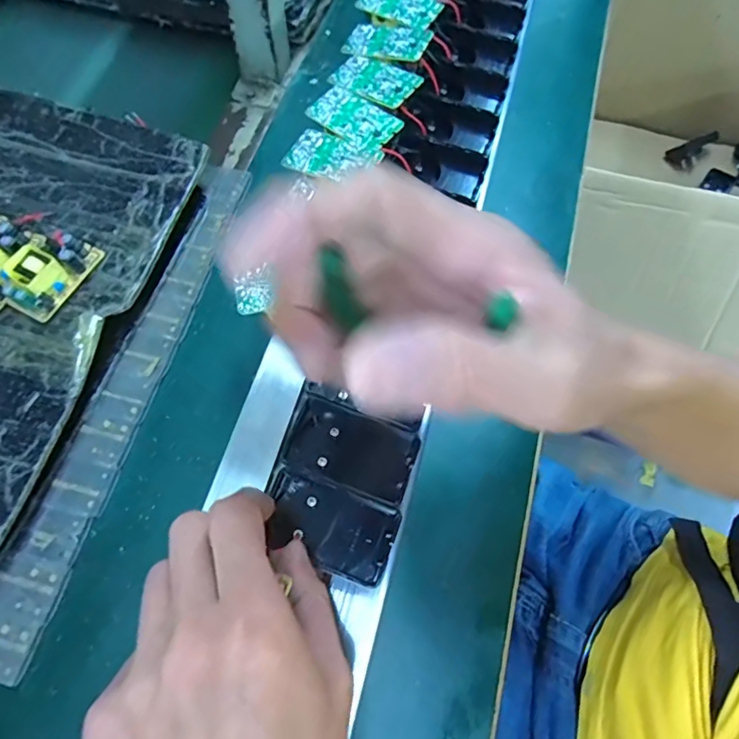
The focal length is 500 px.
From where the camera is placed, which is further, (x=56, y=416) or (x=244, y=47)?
(x=244, y=47)

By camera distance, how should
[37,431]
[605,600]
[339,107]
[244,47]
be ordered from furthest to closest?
[244,47], [605,600], [339,107], [37,431]

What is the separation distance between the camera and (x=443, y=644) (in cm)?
31.6

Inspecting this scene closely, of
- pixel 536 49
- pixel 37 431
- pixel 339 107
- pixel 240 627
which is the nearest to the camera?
pixel 240 627

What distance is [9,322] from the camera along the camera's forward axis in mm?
339

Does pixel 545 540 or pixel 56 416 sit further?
pixel 545 540

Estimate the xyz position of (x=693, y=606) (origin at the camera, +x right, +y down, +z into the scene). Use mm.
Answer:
(238, 174, 363)

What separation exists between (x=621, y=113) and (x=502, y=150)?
1.723 ft

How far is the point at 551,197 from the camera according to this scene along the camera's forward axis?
44.8 cm

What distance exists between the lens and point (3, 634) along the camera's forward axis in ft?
0.98

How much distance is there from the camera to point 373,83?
0.36 metres

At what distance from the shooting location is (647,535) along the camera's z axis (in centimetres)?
45.0

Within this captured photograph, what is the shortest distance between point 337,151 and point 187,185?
12.7 cm

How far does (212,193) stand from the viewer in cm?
42.3

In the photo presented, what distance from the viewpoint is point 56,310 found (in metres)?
0.34

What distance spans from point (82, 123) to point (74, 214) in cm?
9.2

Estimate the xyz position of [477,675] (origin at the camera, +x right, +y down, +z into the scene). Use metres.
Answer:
(0.068, 0.191, 0.309)

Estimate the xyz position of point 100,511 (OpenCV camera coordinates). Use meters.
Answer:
(-0.179, 0.094, 0.329)

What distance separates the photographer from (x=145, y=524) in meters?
0.34

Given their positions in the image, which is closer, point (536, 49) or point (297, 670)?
point (297, 670)

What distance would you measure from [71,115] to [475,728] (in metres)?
0.54

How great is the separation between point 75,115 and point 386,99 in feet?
0.86

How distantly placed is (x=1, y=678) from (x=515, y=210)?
0.50 meters
